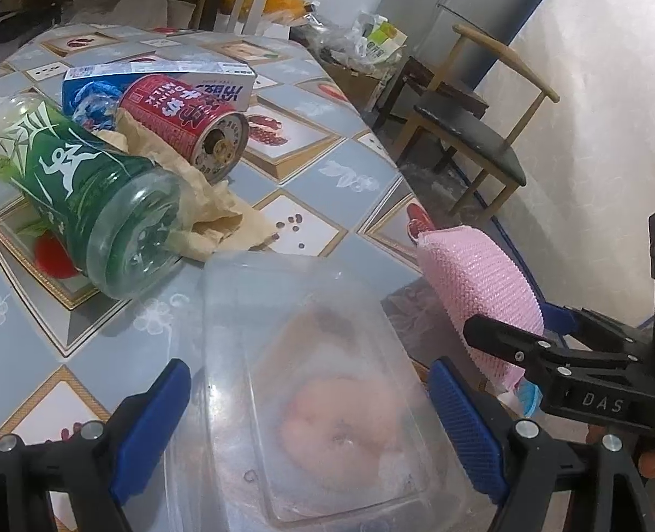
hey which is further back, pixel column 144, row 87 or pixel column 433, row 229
pixel column 433, row 229
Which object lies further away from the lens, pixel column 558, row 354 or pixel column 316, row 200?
pixel column 316, row 200
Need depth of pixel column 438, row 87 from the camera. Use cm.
114.5
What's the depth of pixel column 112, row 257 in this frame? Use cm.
12.7
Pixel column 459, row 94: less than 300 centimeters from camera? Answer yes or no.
Yes.
